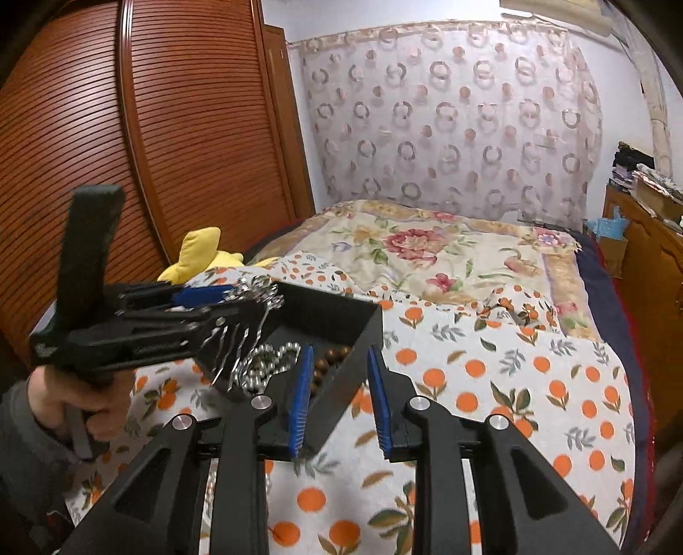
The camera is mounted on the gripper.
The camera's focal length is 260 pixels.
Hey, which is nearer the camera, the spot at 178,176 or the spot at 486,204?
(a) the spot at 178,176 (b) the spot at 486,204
(a)
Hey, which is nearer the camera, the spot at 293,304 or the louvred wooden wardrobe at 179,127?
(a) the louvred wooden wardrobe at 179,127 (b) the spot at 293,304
(b)
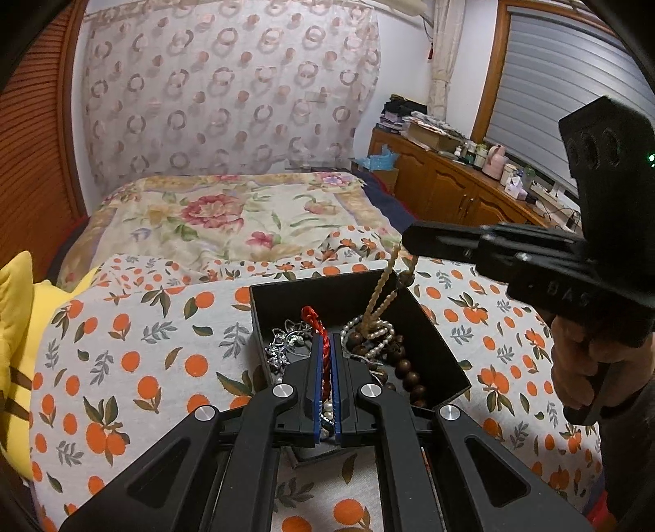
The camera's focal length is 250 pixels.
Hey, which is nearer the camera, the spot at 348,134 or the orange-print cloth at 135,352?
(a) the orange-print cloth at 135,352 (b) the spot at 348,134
(a)
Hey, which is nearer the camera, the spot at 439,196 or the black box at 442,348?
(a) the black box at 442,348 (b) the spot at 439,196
(a)
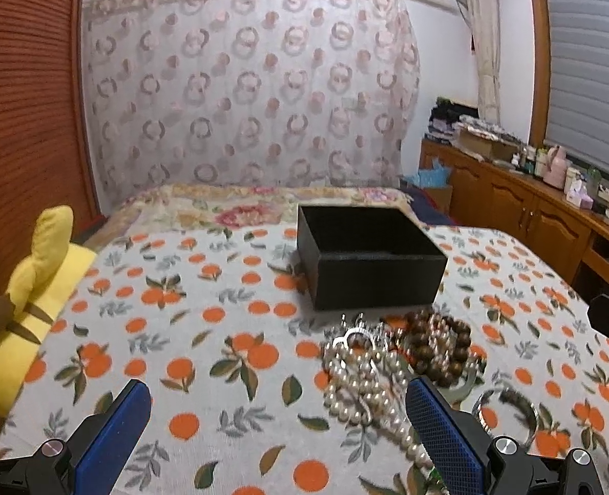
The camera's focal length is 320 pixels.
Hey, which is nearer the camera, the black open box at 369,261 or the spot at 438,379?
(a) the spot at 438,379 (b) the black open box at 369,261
(a)
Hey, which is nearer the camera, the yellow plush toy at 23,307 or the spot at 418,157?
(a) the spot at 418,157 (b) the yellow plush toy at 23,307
(b)
